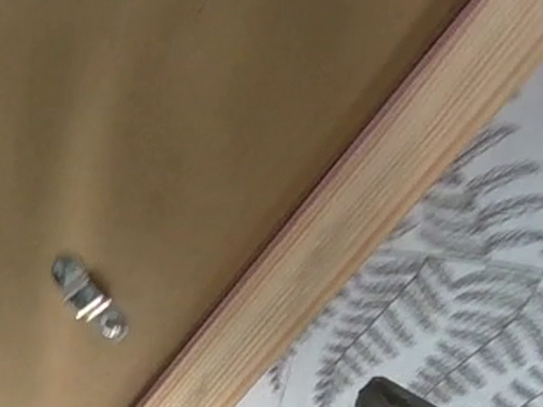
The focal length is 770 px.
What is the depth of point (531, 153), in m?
0.15
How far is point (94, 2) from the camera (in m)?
0.16
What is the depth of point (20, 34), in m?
0.16
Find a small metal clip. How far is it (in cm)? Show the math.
Position in the image: (92, 303)
Edge pixels: (55, 261), (119, 339)
Size in pixels = √((119 - 55)² + (339 - 261)²) = 101 px
Real size ≈ 2.4 cm
Depth = focal length · real size / size in pixels = 770 · 2.4 / 101 = 18.3 cm
